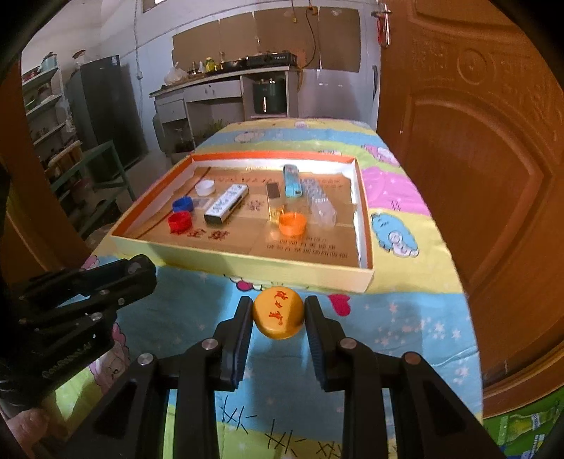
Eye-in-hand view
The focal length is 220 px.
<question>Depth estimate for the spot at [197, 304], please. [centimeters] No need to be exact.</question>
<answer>around 18 centimeters</answer>
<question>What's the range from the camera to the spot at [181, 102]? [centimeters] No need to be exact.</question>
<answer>around 134 centimeters</answer>
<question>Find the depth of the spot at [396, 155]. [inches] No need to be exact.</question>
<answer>around 25 inches</answer>
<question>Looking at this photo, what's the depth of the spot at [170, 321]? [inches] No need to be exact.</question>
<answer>around 7 inches</answer>
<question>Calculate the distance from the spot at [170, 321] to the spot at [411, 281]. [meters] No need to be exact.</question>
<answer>around 0.24 meters</answer>
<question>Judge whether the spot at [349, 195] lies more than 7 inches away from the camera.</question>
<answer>yes</answer>
